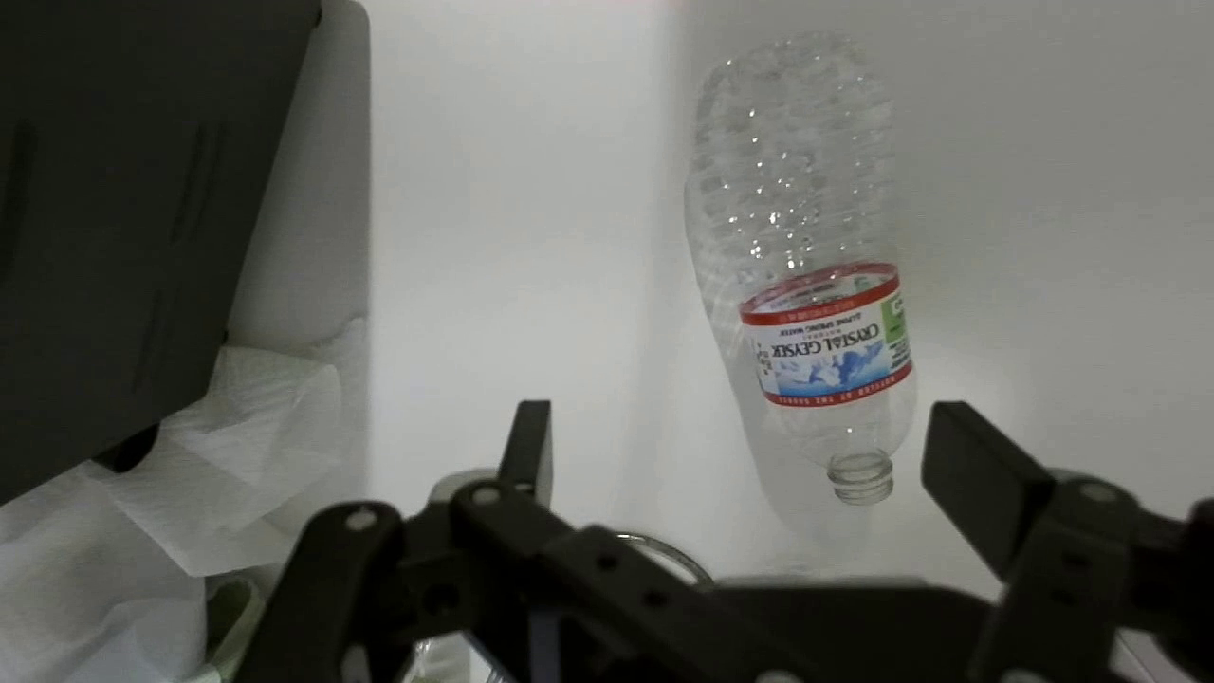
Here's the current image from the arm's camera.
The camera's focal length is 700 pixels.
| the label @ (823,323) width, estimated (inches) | 2.3 |
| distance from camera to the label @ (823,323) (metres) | 0.263 |
